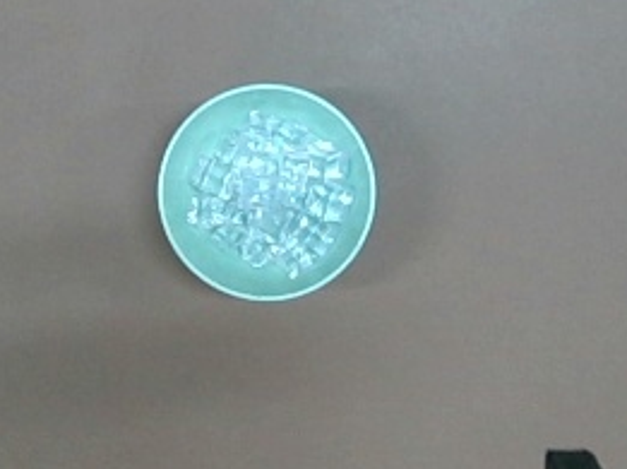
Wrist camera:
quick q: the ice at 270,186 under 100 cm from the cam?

Yes.

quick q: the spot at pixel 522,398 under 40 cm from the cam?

No.

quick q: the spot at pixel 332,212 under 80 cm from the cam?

Yes.

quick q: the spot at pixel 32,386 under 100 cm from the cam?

Yes.

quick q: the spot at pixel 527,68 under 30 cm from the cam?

No.

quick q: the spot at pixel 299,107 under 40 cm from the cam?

No.

